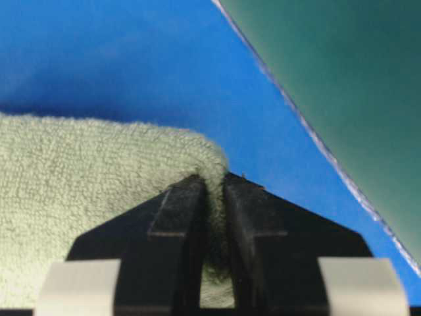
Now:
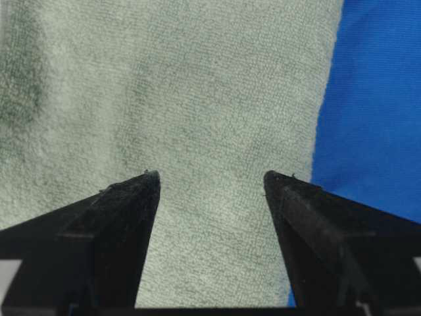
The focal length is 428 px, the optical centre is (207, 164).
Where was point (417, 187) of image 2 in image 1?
out of view
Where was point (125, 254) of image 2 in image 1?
on the gripper
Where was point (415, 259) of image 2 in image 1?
on the gripper
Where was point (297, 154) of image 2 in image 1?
out of view
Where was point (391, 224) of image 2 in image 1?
on the gripper
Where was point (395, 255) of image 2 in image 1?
on the gripper
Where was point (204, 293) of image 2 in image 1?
out of view
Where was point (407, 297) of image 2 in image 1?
on the gripper
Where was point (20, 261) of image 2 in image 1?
on the gripper
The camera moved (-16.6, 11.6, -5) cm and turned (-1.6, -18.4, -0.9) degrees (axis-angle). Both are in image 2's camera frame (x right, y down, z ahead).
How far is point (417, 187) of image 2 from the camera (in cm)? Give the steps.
Same point in image 1: out of view, so can't triangulate
Estimated depth ~ 27.4 cm
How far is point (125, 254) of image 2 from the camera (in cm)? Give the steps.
Same point in image 1: it moves with the camera, so can't triangulate
Estimated depth ~ 12.4 cm
